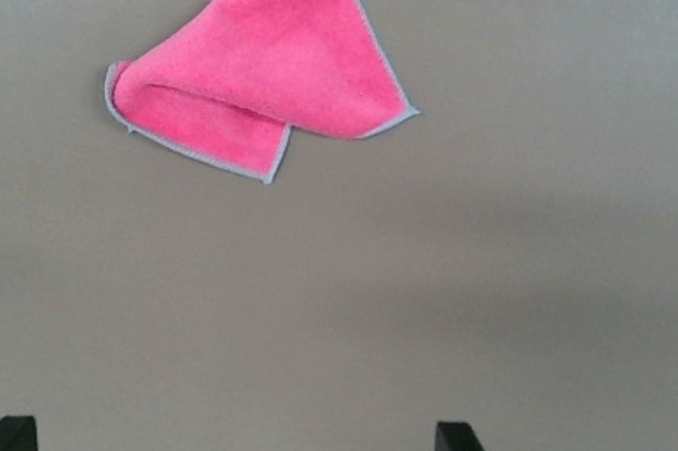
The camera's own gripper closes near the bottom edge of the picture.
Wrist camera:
Checking: how far is the pink cloth seen at (280, 55) from my camera right now, in centimeters? Round it.
Answer: about 53 cm
By how much, and which way, is the pink cloth seen at (280, 55) off to the side of the gripper, in centimeters? Round it.
Answer: 1 cm to the right
Is it an upward or downward move in the gripper's image to point at the pink cloth seen at (280, 55)?
Answer: up
